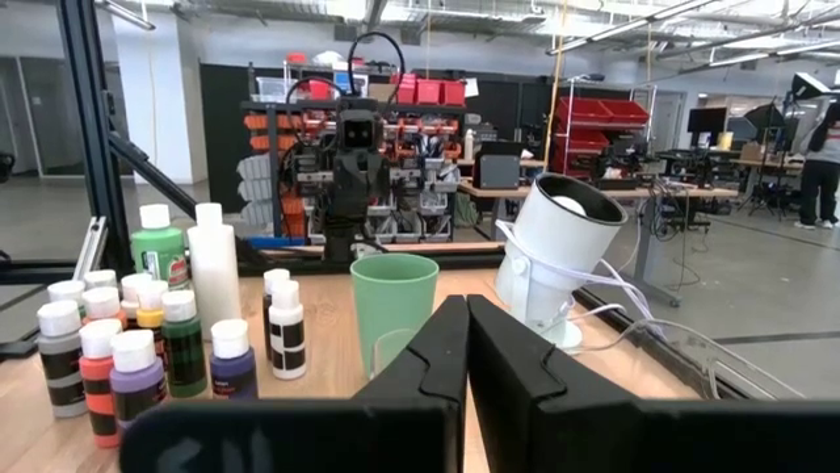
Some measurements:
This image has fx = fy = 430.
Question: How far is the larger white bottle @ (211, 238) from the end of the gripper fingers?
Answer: Distance is 44.9 cm.

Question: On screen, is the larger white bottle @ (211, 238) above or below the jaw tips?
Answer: The larger white bottle @ (211, 238) appears above the jaw tips in the frame.

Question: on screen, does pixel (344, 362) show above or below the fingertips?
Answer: In the picture, pixel (344, 362) is below the fingertips.

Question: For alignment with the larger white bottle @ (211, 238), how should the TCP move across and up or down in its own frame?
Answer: It's 25.0 cm to the left and 11.2 cm down in the gripper's frame.

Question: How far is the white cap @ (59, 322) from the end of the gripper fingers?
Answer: Distance is 40.5 cm.

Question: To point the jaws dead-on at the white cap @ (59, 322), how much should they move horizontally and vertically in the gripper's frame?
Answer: To center the white cap @ (59, 322) on the tool axis, the gripper moves 31.7 cm to the left and 13.5 cm down.

